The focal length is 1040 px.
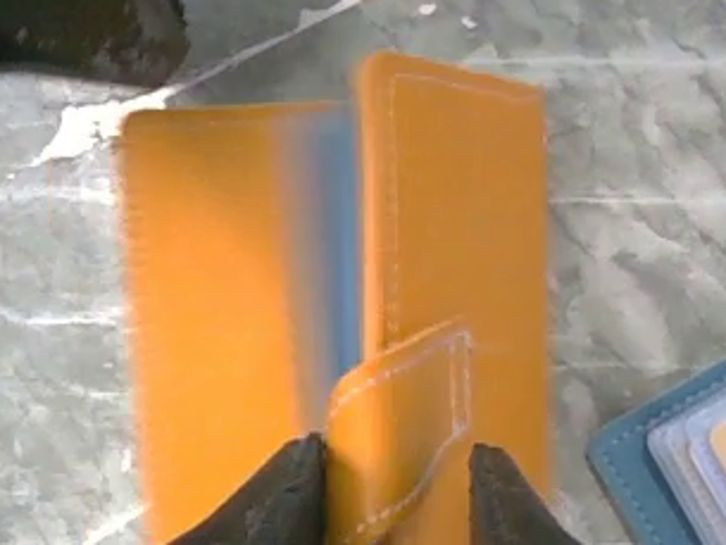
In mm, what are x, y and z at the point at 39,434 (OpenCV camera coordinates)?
(-75, 38, 243)

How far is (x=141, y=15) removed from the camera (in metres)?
0.182

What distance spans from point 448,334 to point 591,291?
6.4 centimetres

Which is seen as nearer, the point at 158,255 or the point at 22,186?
the point at 158,255

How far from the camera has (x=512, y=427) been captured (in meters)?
0.184

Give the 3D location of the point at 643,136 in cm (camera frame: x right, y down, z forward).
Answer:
(5.8, -2.8, 21.3)

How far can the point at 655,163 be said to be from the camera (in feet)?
0.697

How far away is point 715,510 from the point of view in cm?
20.1

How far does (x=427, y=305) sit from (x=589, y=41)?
0.082 metres

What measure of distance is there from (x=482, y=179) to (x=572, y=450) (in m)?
0.073

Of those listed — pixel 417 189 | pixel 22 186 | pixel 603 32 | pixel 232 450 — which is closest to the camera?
pixel 417 189

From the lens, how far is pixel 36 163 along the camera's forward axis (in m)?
0.237

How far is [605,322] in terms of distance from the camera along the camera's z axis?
217 mm

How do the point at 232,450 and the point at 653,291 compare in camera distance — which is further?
the point at 653,291

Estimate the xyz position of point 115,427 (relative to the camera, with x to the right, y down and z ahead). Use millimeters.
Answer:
(-56, 36, 239)

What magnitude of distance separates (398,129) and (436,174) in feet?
0.041

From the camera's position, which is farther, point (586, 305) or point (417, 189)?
point (586, 305)

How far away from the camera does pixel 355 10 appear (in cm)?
22.1

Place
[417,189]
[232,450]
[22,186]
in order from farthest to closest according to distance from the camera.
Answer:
[22,186]
[232,450]
[417,189]

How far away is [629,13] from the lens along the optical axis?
0.211 m

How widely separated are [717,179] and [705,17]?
3.3cm

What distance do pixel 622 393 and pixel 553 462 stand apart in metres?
0.021

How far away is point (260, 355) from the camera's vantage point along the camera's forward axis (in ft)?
0.588
